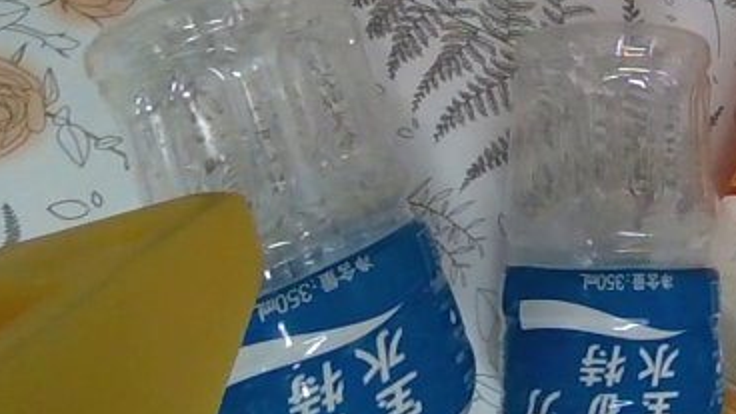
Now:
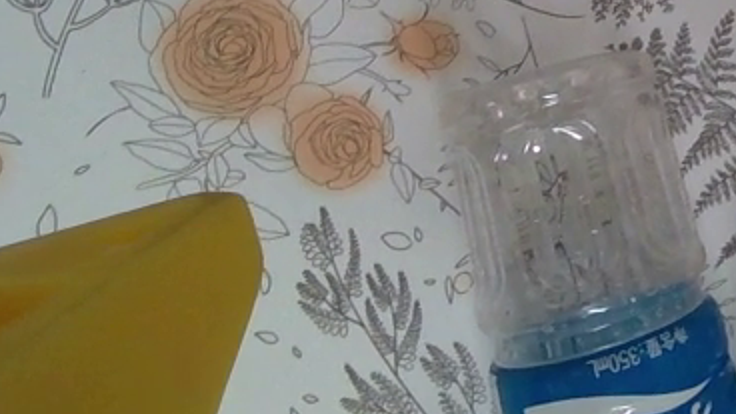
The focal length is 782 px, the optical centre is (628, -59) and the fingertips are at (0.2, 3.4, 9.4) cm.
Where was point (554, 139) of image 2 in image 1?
[220, 74]
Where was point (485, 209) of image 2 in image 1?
[149, 157]
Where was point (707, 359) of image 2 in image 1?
[403, 283]
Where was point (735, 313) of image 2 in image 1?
[485, 233]
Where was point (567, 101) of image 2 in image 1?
[230, 32]
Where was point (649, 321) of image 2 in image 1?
[328, 254]
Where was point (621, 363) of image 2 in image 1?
[289, 302]
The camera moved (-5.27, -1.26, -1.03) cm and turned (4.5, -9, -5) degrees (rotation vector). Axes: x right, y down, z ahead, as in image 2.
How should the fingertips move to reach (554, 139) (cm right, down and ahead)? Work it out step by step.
Match in image 1: (220, 74)
Lens distortion: small
Corrected for the turn = (220, 74) rotated by (-4.5, 9, 5) degrees = (349, 98)
Disparity in x = 349 − 554 = -205 px
Pixels from centre = 349 − 628 = -279 px
Depth = (focal length × move right − pixels from centre × move ahead) ÷ disparity = (782 × (-5.27) − (-279) × (-1.03)) ÷ (-205) = (-4121.14 − 287.37) ÷ (-205) = -4408.51 ÷ (-205) = 21.5 cm
Right of the camera = (x − centre x) × depth ÷ focal length = (554 − 628) × 21.5 ÷ 782 = -2.0 cm
Down from the camera = (y − centre y) × depth ÷ focal length = (139 − (-59)) × 21.5 ÷ 782 = 5.4 cm
From the fingertips = (right, down, depth) − fingertips = (-2.0, 5.4, 21.5) − (0.2, 3.4, 9.4) = (-2.2, 2.0, 12.1) cm
Between the fingers? no
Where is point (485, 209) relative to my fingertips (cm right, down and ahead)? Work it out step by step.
Match in image 1: (149, 157)
Lens distortion: small
Corrected for the turn = (149, 157) rotated by (-4.5, 9, 5) degrees = (278, 169)
Disparity in x = 278 − 485 = -207 px
Pixels from centre = 278 − 628 = -350 px
Depth = (focal length × move right − pixels from centre × move ahead) ÷ disparity = (782 × (-5.27) − (-350) × (-1.03)) ÷ (-207) = (-4121.14 − 360.5) ÷ (-207) = -4481.64 ÷ (-207) = 21.7 cm
Right of the camera = (x − centre x) × depth ÷ focal length = (485 − 628) × 21.7 ÷ 782 = -4.0 cm
Down from the camera = (y − centre y) × depth ÷ focal length = (209 − (-59)) × 21.7 ÷ 782 = 7.4 cm
From the fingertips = (right, down, depth) − fingertips = (-4.0, 7.4, 21.7) − (0.2, 3.4, 9.4) = (-4.2, 4.0, 12.3) cm
Between the fingers? no
